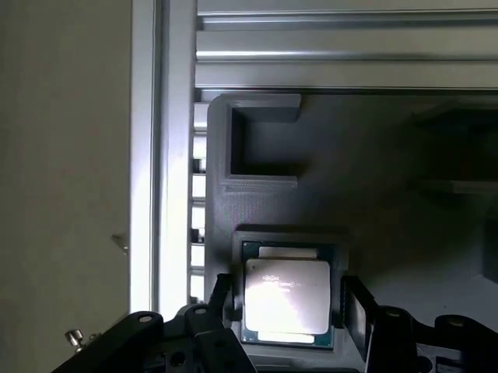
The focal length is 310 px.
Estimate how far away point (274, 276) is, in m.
0.15
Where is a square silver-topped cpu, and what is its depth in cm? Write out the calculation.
Location: (285, 291)
Opposite edges: (244, 295), (330, 297)
Apparent size = sqrt((330 - 244)**2 + (297 - 295)**2) = 86 px
Actual size ~ 4.1 cm
Distance = focal length * actual size / apparent size = 310 * 4.1 / 86 = 14.8 cm
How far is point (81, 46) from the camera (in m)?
0.99
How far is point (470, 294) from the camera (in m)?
0.15
